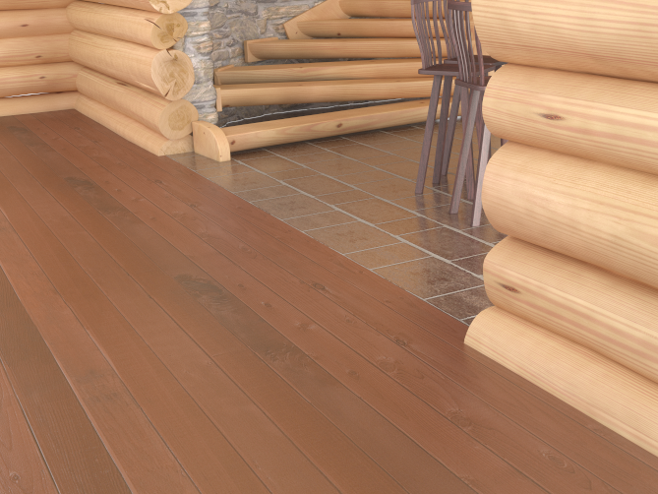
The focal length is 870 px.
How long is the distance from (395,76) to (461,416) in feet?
19.9

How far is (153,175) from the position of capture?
22.7ft

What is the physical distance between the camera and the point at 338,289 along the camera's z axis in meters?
4.46

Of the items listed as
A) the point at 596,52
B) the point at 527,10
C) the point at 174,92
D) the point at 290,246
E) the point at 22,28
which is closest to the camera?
the point at 596,52

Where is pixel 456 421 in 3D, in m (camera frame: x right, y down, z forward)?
(0.47, 0.64, 3.16)

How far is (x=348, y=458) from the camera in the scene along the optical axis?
9.68 ft

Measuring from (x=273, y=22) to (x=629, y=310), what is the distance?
6825 mm

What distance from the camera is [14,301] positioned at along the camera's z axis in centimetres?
443

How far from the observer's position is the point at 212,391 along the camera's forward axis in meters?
3.45

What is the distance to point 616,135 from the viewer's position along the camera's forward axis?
9.70 ft

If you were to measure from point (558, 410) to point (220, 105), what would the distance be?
5381mm

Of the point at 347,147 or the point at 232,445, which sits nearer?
the point at 232,445

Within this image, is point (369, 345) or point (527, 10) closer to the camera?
point (527, 10)

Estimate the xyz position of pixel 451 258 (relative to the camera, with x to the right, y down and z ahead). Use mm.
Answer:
(686, 64, 4866)

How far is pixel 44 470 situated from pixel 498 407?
164 cm

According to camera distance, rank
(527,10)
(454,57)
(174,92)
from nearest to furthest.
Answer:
1. (527,10)
2. (454,57)
3. (174,92)

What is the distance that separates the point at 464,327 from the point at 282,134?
407 centimetres

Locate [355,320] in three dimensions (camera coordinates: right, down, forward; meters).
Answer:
(0.12, 0.34, 4.08)

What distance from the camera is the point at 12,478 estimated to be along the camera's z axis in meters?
2.89

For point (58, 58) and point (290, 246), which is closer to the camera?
point (290, 246)

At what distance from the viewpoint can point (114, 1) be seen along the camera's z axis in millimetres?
8149

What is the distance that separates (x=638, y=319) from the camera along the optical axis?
302 cm

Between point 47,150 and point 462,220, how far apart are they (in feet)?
13.9
